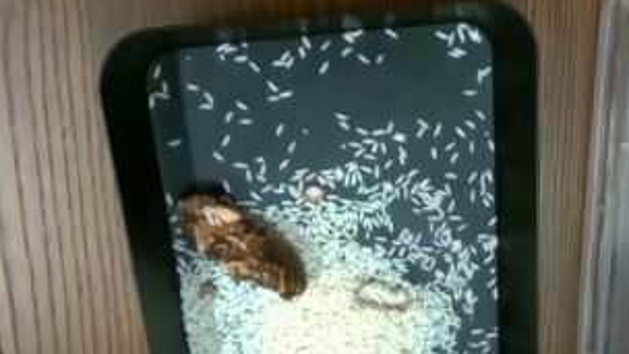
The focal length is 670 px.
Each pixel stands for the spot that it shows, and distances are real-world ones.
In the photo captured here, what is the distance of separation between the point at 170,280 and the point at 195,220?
0.038 m

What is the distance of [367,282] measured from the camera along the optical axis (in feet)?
1.137

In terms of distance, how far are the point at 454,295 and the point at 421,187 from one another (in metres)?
0.062

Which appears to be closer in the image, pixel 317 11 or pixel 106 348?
pixel 317 11

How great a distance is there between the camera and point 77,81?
0.329 m

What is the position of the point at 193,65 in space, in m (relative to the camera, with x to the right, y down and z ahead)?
(-0.056, -0.051, 0.323)

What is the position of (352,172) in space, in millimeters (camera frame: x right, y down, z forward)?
(19, -2, 334)

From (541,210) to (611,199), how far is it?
35 mm

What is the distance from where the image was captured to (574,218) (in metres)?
0.343

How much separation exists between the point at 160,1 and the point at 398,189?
14.3cm

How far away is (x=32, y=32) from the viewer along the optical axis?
1.062 feet

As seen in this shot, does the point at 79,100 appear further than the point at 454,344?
No

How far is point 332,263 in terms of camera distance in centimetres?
34.4

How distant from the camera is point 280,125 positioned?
1.079 ft

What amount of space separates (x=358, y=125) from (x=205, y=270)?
0.108 meters

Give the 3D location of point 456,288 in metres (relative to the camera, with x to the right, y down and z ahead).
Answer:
(0.075, 0.059, 0.348)

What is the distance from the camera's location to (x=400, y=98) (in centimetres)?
32.5

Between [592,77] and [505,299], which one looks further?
[505,299]

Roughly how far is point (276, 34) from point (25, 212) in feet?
0.505

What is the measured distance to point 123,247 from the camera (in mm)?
347

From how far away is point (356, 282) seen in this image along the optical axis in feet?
1.136
